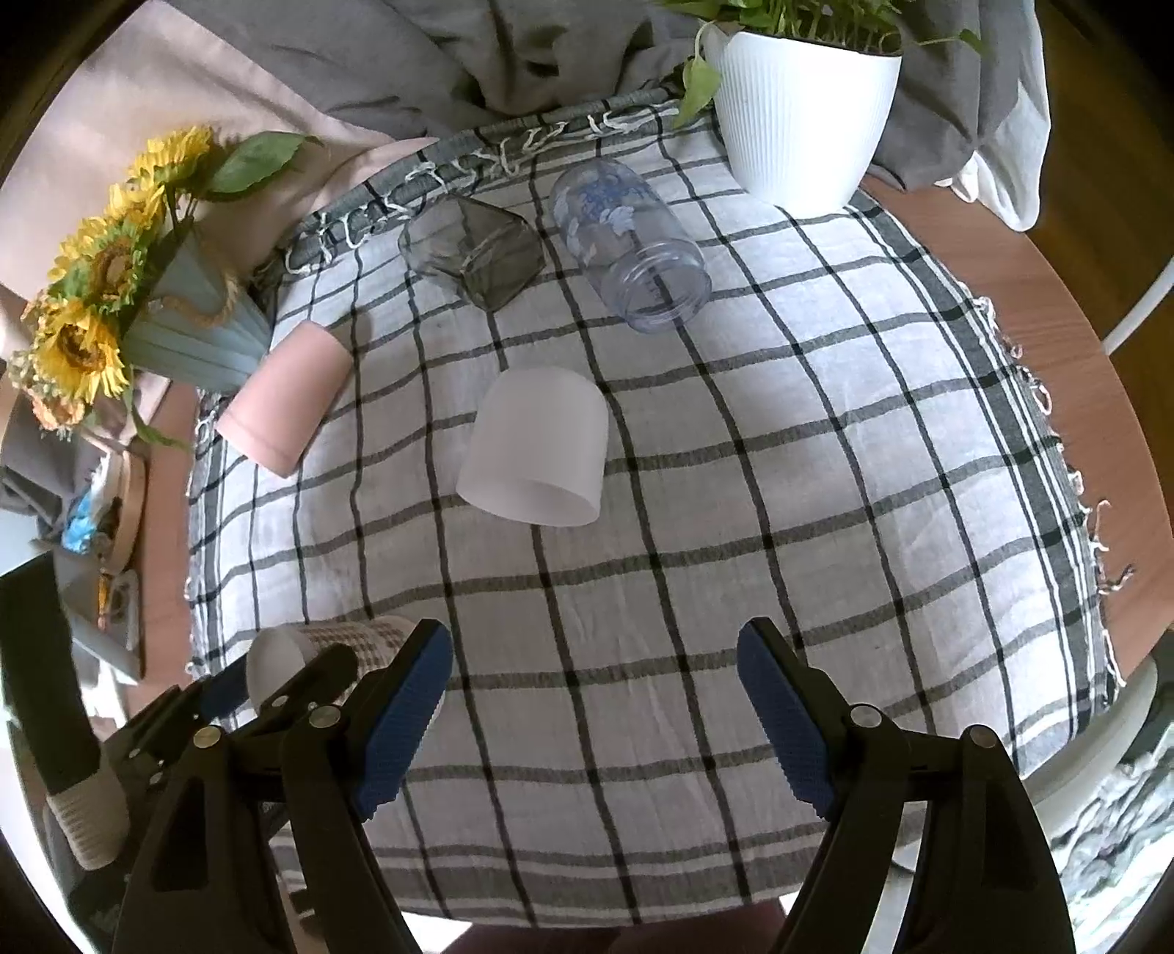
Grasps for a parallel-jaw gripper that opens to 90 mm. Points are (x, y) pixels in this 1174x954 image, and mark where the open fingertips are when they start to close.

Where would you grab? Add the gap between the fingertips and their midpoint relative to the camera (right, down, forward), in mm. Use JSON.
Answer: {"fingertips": [[555, 261], [682, 216]], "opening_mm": 87, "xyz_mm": [16, -166, 245]}

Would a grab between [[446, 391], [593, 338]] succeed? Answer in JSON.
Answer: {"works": false, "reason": "misses"}

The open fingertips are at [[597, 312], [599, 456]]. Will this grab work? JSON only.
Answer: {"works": false, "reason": "finger_hits_object"}

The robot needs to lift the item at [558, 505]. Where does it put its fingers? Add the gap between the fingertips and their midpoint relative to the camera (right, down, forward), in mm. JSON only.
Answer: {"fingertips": [[490, 517], [592, 378]], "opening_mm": 86, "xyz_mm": [-25, -29, 218]}

